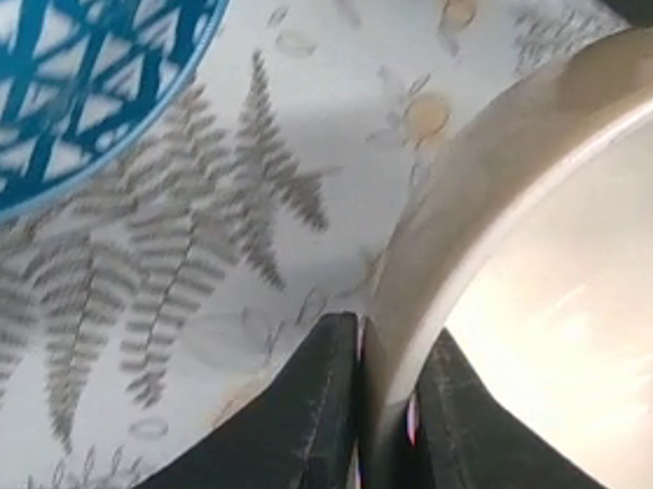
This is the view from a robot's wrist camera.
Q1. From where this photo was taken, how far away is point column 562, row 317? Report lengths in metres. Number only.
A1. 0.183

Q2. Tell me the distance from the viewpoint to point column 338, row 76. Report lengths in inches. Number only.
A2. 9.4

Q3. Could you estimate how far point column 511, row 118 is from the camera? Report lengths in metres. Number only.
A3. 0.124

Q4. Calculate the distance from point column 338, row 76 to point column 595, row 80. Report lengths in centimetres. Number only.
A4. 13.1

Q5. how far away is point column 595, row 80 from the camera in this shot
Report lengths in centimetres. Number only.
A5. 11.3

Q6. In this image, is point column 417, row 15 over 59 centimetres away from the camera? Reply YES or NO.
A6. NO.

